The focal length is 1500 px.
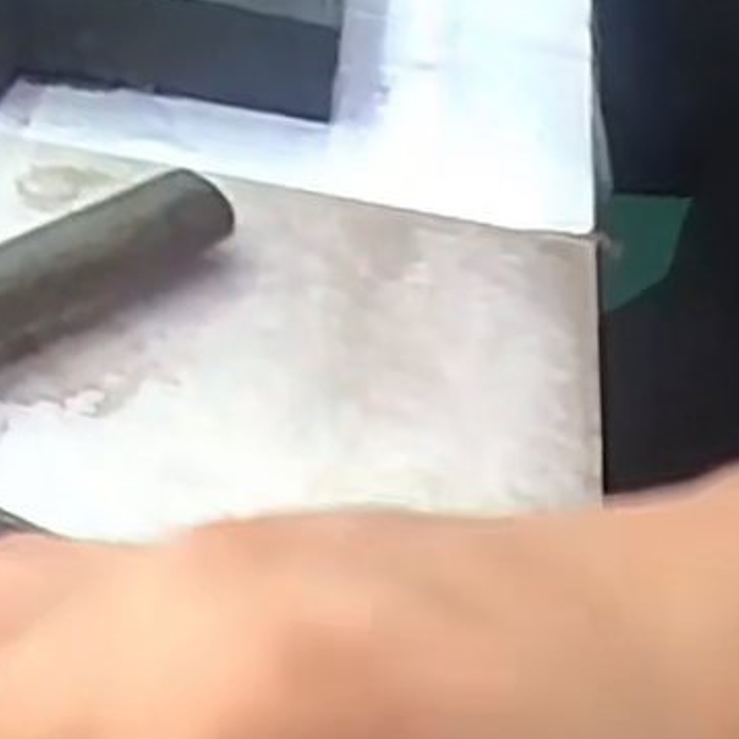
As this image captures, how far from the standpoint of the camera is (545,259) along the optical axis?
1.290 ft

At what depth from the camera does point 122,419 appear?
33.7 cm

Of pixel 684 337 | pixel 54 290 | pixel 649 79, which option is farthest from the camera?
pixel 684 337

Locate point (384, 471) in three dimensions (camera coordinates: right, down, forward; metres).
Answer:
(0.003, 0.022, 0.328)

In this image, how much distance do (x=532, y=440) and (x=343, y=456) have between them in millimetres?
44

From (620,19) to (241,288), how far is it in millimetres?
383

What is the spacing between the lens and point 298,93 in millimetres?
428

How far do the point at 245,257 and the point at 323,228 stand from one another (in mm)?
25

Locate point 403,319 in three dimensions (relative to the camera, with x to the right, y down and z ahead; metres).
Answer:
(0.008, -0.012, 0.367)

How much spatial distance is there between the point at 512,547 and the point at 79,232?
213 mm

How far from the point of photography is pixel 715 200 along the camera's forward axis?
831 millimetres

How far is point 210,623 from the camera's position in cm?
14.9

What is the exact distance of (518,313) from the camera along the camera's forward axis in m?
0.376

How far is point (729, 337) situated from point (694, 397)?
5.2 cm

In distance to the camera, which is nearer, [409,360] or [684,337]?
[409,360]

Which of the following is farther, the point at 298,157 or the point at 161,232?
the point at 298,157

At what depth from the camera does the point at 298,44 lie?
1.375 feet

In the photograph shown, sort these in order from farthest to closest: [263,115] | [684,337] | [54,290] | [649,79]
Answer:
[684,337] > [649,79] > [263,115] > [54,290]

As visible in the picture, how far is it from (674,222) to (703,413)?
16.4 cm

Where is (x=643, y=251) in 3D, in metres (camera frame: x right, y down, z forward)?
(0.159, -0.068, 0.867)

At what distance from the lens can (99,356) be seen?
352 millimetres

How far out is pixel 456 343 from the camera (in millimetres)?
362

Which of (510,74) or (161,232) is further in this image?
(510,74)
